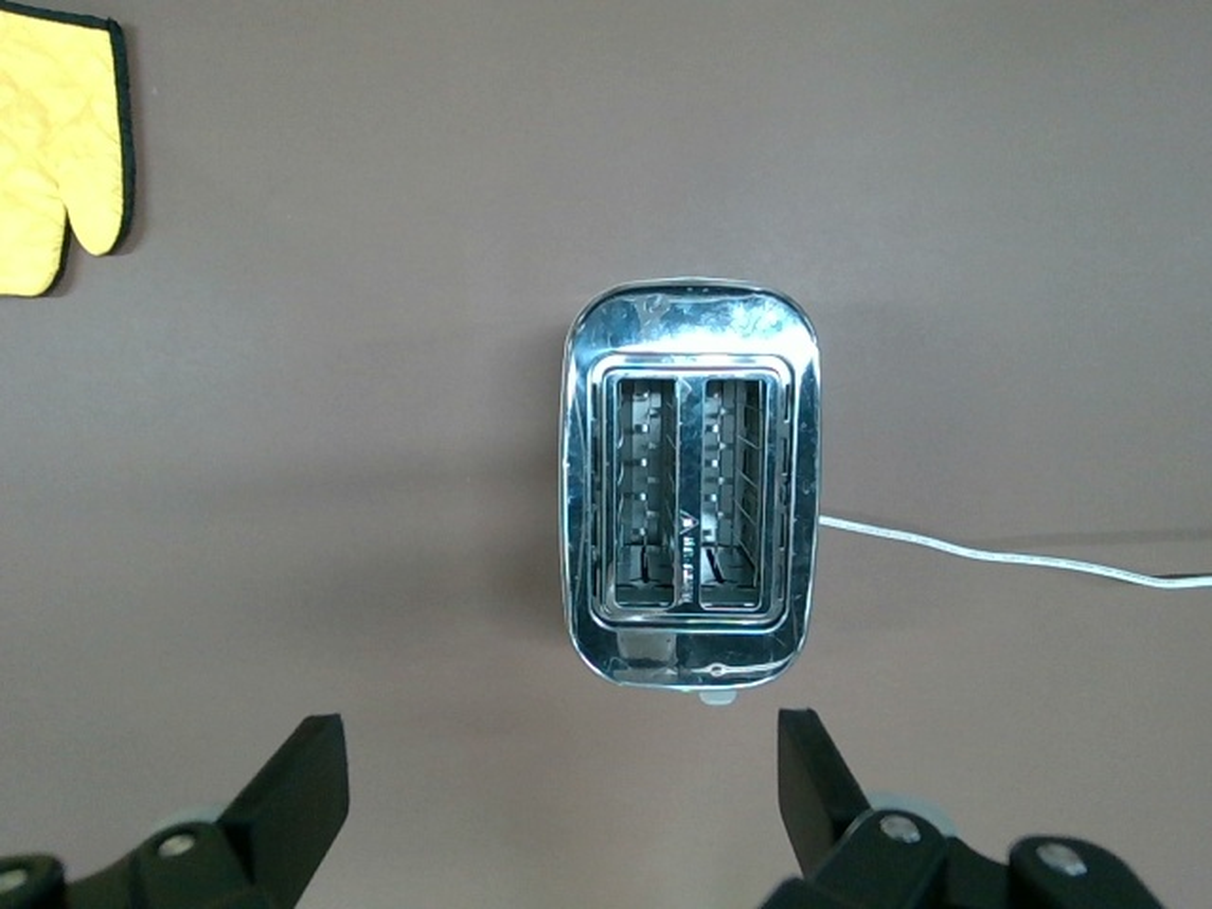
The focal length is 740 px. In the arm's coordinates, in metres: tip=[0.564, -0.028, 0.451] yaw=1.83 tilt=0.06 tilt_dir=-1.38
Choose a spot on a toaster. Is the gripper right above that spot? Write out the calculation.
Toaster: at (692, 483)
Spot straight below the gripper: (615, 503)
Offset right in the picture ≈ 0.046 m
Offset up in the picture ≈ 0.013 m
Picture right, in the arm's axes = (cos(yaw), sin(yaw)) = (cos(1.83), sin(1.83)) = (-0.256, 0.967)
Picture up, in the arm's axes = (-sin(yaw), cos(yaw)) = (-0.967, -0.256)
Move = offset right × picture right + offset up × picture up = 0.046 × (-0.256, 0.967) + 0.013 × (-0.967, -0.256) = (-0.024, 0.041) m
Goal = tip + move = (0.564, -0.028) + (-0.024, 0.041) = (0.540, 0.013) m
Distance to move = √((-0.024)² + 0.041²) = 0.048 m
Lined up (within 0.02 m)? 0.048 ≥ 0.02, so no
